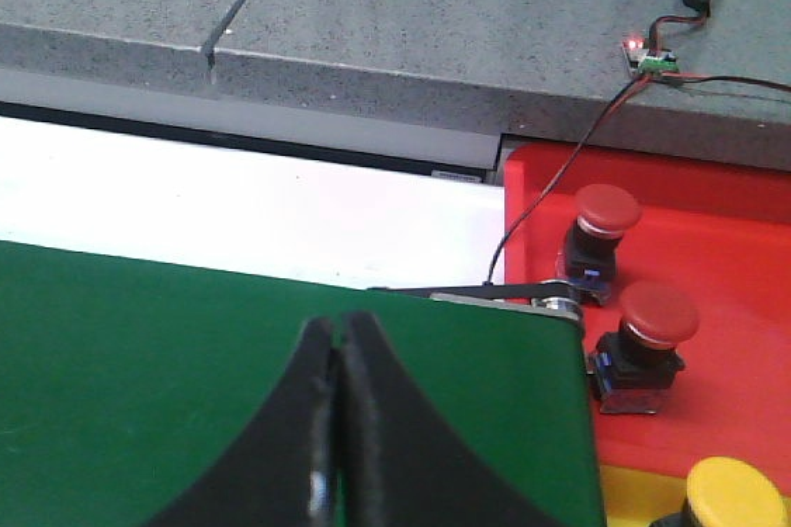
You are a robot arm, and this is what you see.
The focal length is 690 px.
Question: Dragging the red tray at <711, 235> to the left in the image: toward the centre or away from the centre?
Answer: Toward the centre

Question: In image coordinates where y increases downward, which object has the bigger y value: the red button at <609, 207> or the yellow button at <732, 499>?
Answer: The yellow button

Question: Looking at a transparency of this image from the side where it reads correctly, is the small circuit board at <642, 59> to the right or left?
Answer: Right

